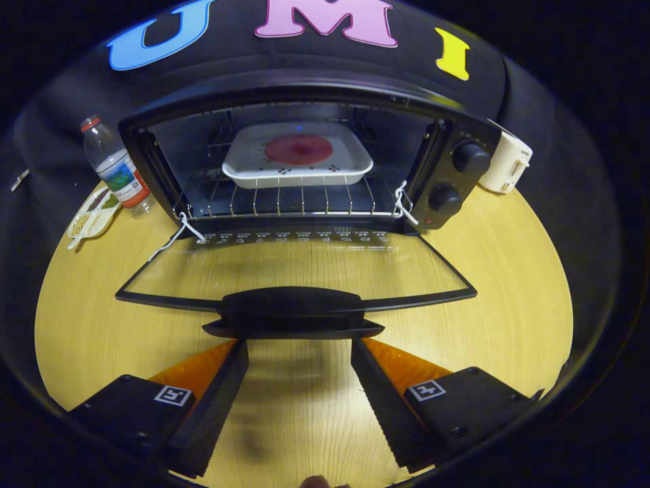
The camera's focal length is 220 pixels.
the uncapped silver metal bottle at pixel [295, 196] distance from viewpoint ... Not found.
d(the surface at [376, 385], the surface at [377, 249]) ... 16.8 cm.
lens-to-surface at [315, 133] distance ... 24.4 cm.
